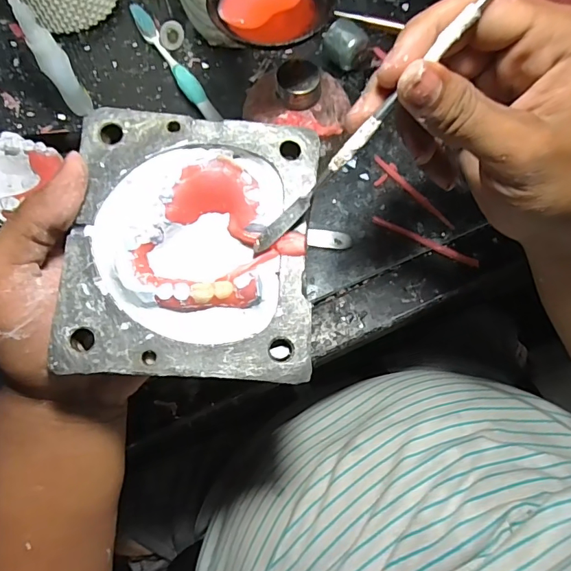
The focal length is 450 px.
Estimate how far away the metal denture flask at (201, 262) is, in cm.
21.4
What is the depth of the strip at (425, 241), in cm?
31.9
